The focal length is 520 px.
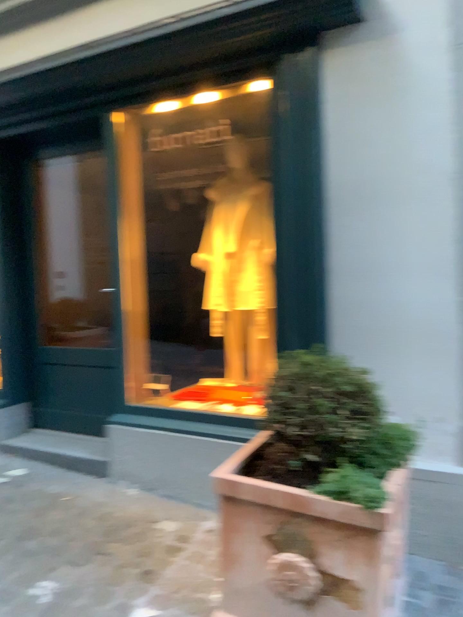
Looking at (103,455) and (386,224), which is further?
(103,455)

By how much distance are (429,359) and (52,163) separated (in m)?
2.77

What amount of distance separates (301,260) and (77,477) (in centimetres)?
177

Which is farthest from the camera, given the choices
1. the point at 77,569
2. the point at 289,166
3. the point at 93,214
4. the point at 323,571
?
the point at 93,214

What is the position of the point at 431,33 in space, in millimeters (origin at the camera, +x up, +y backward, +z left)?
(1128, -2098, -822)

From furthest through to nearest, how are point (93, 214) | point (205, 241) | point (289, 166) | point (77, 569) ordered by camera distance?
point (205, 241) → point (93, 214) → point (289, 166) → point (77, 569)

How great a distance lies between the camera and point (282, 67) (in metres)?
2.30

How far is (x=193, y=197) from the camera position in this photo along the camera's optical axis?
3.33 metres

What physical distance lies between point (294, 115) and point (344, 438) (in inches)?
56.3

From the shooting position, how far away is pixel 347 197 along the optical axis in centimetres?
226

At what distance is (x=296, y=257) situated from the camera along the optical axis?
7.82 ft

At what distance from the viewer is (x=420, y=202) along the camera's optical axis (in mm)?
2184

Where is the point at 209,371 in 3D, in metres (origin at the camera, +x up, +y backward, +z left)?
(-0.38, -3.15, 0.13)

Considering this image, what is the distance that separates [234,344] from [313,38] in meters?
1.71

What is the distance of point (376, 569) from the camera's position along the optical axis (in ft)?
5.13

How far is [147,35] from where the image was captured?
2434 millimetres

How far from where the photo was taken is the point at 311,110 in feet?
7.52

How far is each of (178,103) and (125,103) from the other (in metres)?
0.30

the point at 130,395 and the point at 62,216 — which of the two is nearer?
the point at 130,395

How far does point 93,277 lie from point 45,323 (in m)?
0.87

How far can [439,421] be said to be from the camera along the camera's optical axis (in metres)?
2.21

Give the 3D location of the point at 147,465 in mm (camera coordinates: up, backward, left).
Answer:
(-869, -2861, 467)

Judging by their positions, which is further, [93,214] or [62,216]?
[62,216]
